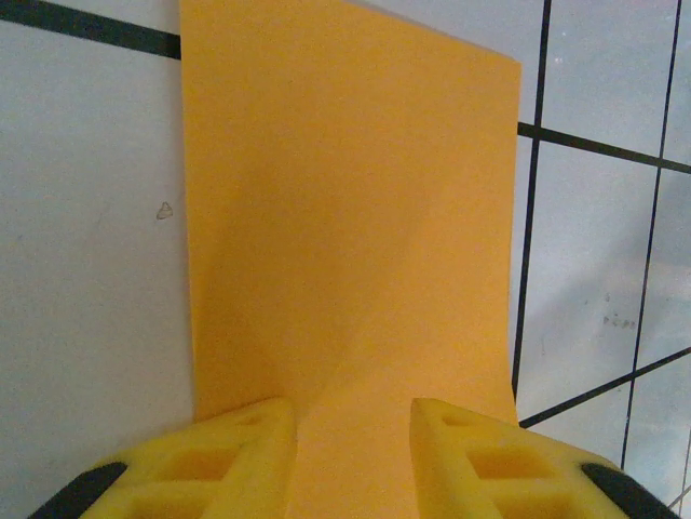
[INFO] the spot at 347,244 z-depth (m): 0.097
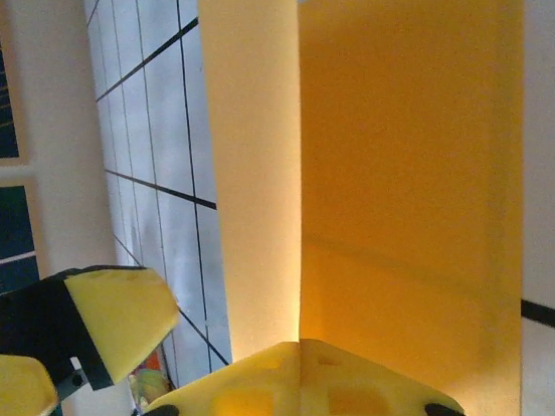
[INFO] the spot at 510,314 z-depth (m): 0.083
